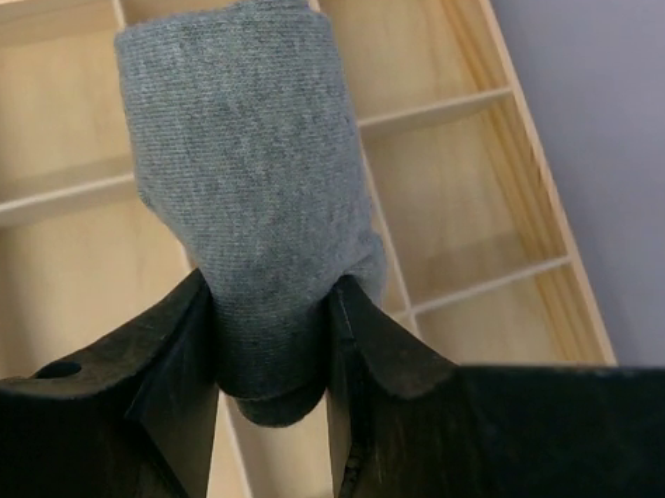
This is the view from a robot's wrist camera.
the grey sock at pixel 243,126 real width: 4.3 cm
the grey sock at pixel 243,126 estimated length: 9.0 cm
